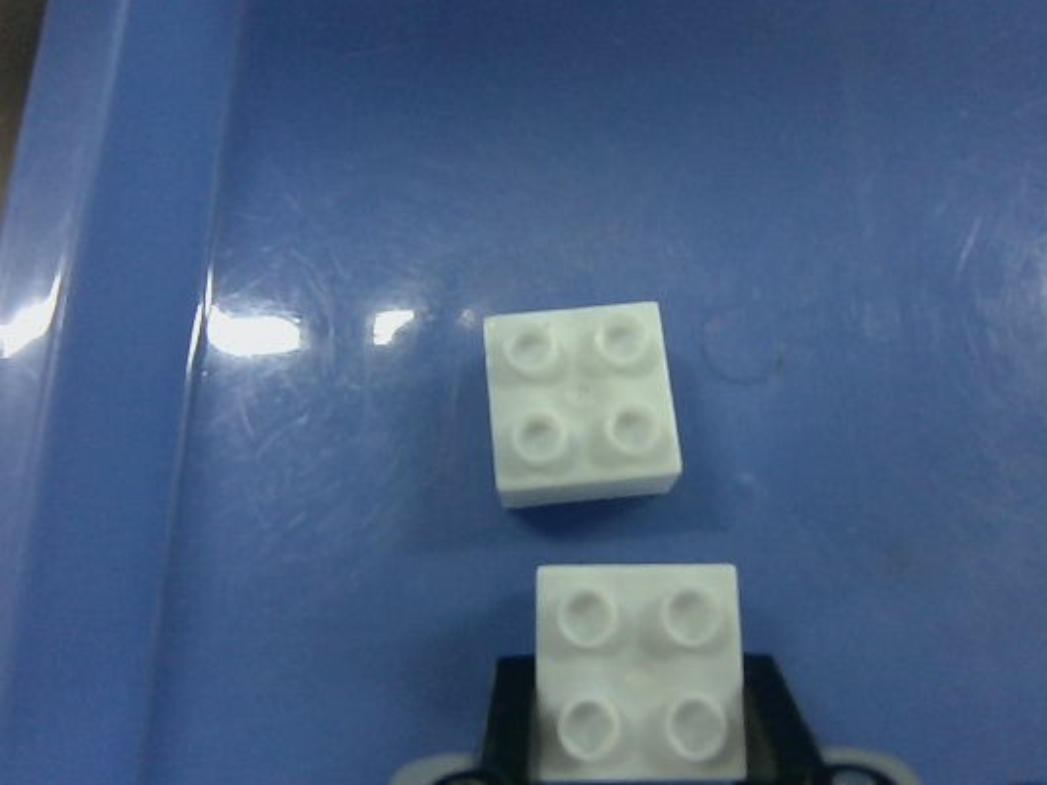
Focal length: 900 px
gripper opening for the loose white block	0.031 meters.
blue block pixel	Not found.
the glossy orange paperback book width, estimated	Not in view.
